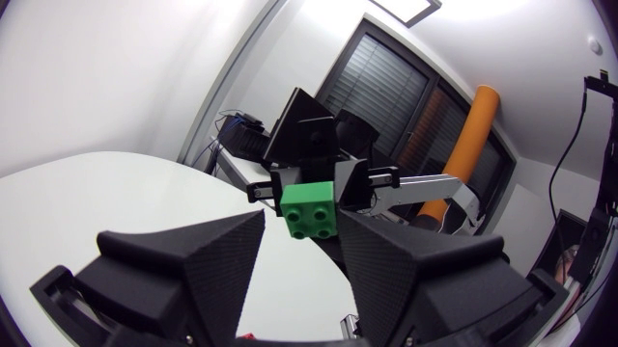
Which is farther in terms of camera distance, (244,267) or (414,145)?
(414,145)

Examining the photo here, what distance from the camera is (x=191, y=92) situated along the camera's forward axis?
1.017 meters

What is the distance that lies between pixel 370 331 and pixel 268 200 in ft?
2.986

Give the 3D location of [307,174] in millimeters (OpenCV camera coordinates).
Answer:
(9, 19, 228)

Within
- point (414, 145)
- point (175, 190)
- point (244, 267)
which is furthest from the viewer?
point (414, 145)

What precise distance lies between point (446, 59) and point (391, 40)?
2.717 ft

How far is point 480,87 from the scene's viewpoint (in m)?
2.090

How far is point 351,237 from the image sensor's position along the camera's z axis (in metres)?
0.092

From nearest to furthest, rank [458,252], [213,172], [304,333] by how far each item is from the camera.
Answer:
[458,252], [304,333], [213,172]

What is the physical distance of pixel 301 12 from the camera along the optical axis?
1.991 meters

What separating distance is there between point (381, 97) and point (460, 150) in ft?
4.010

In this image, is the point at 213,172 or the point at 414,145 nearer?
the point at 213,172

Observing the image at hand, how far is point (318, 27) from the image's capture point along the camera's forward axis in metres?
2.062

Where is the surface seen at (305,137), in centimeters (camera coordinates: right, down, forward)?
(0.8, -2.1, 24.2)

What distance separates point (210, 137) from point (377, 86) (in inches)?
86.24

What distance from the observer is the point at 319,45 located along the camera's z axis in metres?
2.112

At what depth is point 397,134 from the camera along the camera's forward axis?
275.7 cm

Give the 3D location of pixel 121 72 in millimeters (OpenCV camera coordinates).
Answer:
(-549, -260, 476)

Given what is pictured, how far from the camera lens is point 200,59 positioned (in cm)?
90.9

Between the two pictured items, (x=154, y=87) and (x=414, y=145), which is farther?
(x=414, y=145)

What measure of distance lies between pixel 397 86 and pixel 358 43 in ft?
2.510

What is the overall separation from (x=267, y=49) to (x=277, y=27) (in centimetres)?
24.6

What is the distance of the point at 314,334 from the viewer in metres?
0.367
